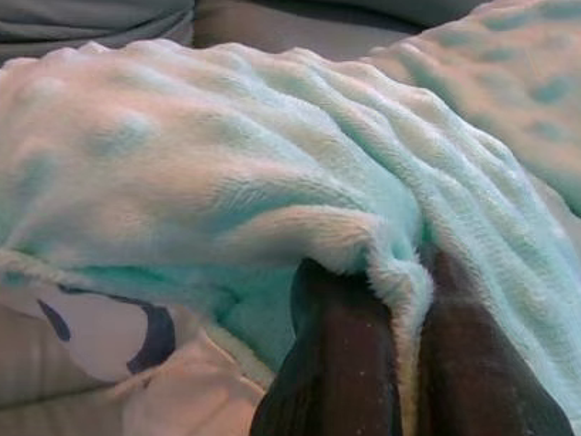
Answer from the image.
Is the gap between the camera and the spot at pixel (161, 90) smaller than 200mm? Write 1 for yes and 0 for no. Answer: 1
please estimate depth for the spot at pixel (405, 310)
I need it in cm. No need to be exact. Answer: Roughly 7cm.
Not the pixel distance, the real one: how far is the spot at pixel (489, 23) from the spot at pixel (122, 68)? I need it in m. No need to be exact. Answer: It comes to 0.13m.
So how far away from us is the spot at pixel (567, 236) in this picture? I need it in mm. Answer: That's 124mm.
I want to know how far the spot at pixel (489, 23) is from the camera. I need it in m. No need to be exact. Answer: Roughly 0.19m from the viewpoint.
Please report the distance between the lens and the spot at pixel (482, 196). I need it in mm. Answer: I'd say 114mm.
